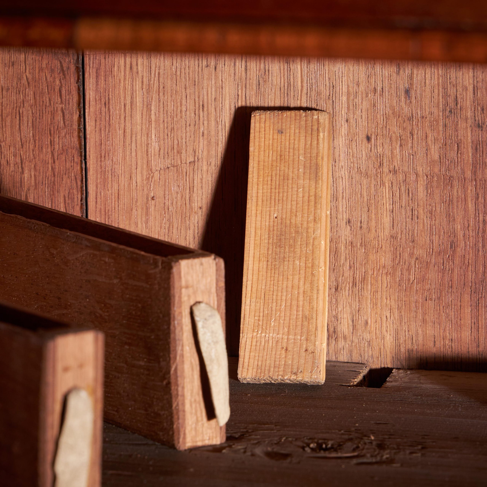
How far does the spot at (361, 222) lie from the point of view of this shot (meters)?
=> 0.33 m
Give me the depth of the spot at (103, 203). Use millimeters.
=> 354 mm
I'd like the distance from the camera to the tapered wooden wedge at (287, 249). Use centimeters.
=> 31 cm
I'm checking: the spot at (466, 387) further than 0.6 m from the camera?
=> no
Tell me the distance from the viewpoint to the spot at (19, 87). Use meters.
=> 0.35 m
